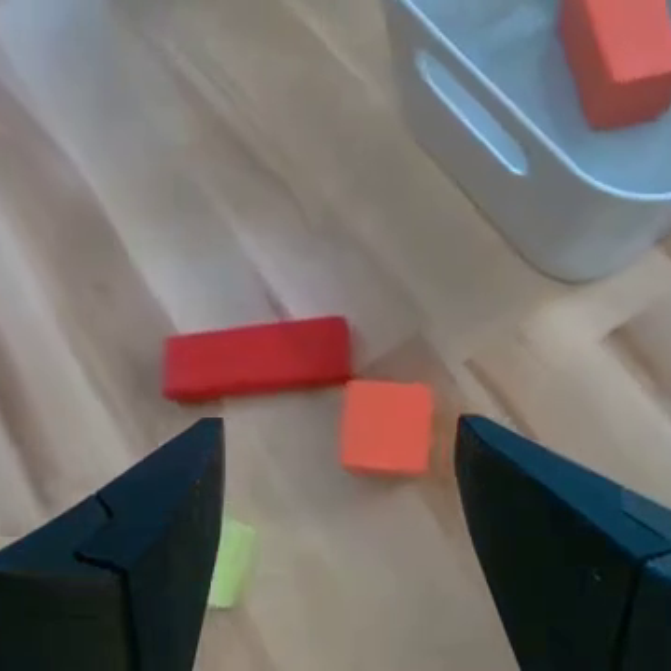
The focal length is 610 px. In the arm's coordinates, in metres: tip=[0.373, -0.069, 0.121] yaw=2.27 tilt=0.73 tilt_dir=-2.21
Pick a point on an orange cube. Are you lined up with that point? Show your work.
Orange cube: pixel (386, 427)
Spot straight below the gripper: (387, 501)
Offset right in the picture ≈ 0.003 m
Offset up in the picture ≈ 0.021 m
Picture right, in the arm's axes = (cos(yaw), sin(yaw)) = (cos(2.27), sin(2.27)) = (-0.644, 0.765)
Picture up, in the arm's axes = (-sin(yaw), cos(yaw)) = (-0.765, -0.644)
Move = offset right × picture right + offset up × picture up = 0.003 × (-0.644, 0.765) + 0.021 × (-0.765, -0.644) = (-0.018, -0.011) m
New position = tip + move = (0.373, -0.069) + (-0.018, -0.011) = (0.355, -0.080) m
Distance to move = √((-0.018)² + (-0.011)²) = 0.021 m
Lined up (within 0.02 m)? 0.021 ≥ 0.02, so no
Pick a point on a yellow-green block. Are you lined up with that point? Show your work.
Yellow-green block: pixel (232, 558)
Spot straight below the gripper: (387, 501)
Offset right in the picture ≈ -0.058 m
Offset up in the picture ≈ -0.021 m
Picture right, in the arm's axes = (cos(yaw), sin(yaw)) = (cos(2.27), sin(2.27)) = (-0.644, 0.765)
Picture up, in the arm's axes = (-sin(yaw), cos(yaw)) = (-0.765, -0.644)
Move = offset right × picture right + offset up × picture up = -0.058 × (-0.644, 0.765) + (-0.021) × (-0.765, -0.644) = (0.053, -0.031) m
New position = tip + move = (0.373, -0.069) + (0.053, -0.031) = (0.426, -0.100) m
Distance to move = √(0.053² + (-0.031)²) = 0.061 m
Lined up (within 0.02 m)? 0.061 ≥ 0.02, so no
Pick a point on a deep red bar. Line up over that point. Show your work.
Deep red bar: pixel (254, 358)
Spot straight below the gripper: (387, 501)
Offset right in the picture ≈ -0.048 m
Offset up in the picture ≈ 0.053 m
Picture right, in the arm's axes = (cos(yaw), sin(yaw)) = (cos(2.27), sin(2.27)) = (-0.644, 0.765)
Picture up, in the arm's axes = (-sin(yaw), cos(yaw)) = (-0.765, -0.644)
Move = offset right × picture right + offset up × picture up = -0.048 × (-0.644, 0.765) + 0.053 × (-0.765, -0.644) = (-0.010, -0.071) m
New position = tip + move = (0.373, -0.069) + (-0.010, -0.071) = (0.363, -0.140) m
Distance to move = √((-0.010)² + (-0.071)²) = 0.072 m
Already lined up (within 0.02 m)? 0.072 ≥ 0.02, so no
